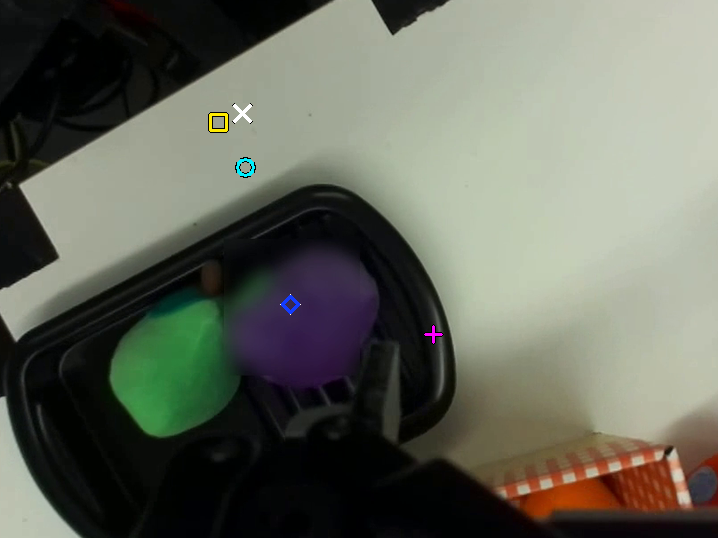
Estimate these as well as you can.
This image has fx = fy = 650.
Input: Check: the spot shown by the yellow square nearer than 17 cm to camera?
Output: no
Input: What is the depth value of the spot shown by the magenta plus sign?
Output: about 35.2 cm
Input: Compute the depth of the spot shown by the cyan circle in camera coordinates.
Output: about 39.9 cm
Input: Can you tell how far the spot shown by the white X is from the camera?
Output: about 39.8 cm
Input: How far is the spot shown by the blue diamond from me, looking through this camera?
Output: about 32.9 cm
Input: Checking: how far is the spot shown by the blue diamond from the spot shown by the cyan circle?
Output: about 11.0 cm
